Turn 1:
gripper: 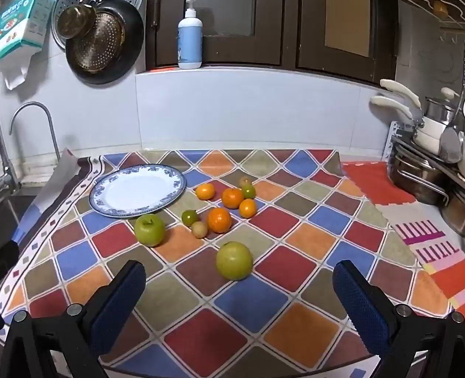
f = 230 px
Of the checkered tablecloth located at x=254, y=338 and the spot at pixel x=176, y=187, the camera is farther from the spot at pixel x=176, y=187.
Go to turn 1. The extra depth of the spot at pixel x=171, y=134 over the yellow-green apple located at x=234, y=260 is 29.3cm.
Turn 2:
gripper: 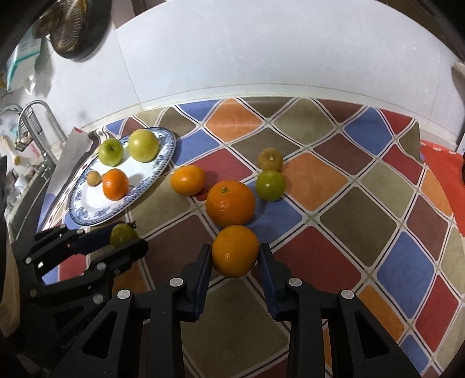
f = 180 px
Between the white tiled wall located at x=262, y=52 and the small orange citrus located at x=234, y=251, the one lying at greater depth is the white tiled wall.
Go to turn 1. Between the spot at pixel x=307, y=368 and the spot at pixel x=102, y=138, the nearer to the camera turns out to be the spot at pixel x=307, y=368.
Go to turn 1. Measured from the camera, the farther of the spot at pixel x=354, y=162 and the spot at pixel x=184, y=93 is the spot at pixel x=354, y=162.
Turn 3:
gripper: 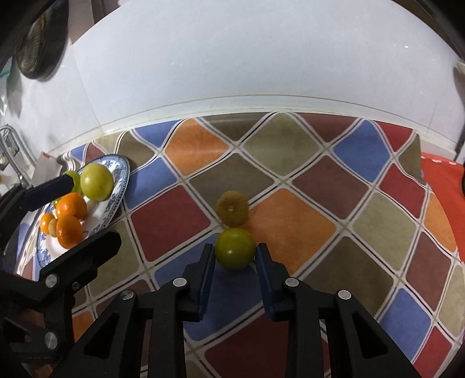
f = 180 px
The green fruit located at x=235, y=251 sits 10.8cm from the camera.
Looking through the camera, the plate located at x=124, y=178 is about 19.9cm away.
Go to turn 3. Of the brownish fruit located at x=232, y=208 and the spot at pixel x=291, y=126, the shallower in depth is the brownish fruit located at x=232, y=208.
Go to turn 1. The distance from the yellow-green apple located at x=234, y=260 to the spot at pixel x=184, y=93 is 41.8cm.
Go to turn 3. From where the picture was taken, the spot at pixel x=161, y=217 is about 16.6cm away.
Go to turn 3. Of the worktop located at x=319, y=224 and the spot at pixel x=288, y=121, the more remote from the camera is the spot at pixel x=288, y=121.
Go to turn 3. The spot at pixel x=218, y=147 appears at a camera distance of 21.3cm.
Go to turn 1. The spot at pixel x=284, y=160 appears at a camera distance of 56.9cm.
